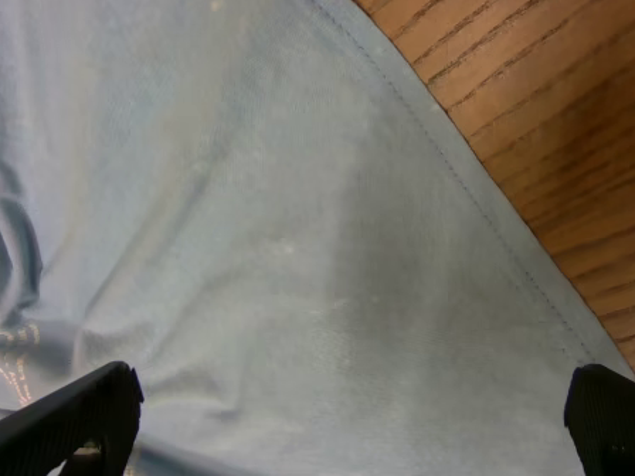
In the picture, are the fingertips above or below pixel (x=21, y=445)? Above.
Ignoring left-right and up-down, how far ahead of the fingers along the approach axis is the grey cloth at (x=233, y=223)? Approx. 10.4 cm.
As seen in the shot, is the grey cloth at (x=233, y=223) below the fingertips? No.
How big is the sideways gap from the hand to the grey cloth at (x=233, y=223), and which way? Left by 5.1 cm.
